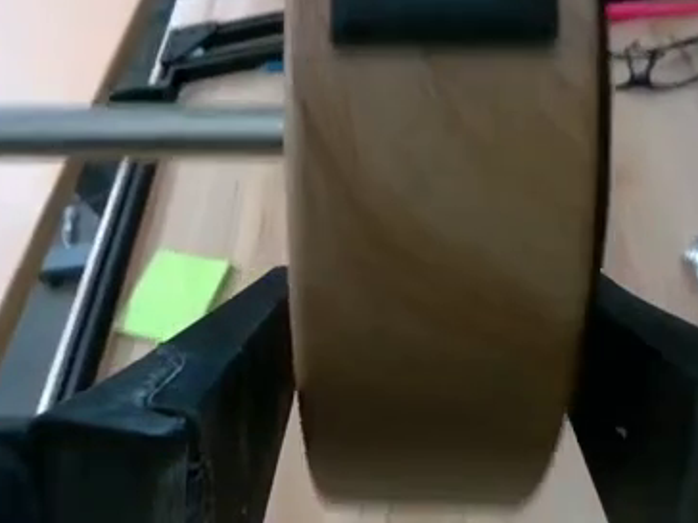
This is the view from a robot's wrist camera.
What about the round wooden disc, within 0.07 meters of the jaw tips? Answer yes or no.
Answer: Yes
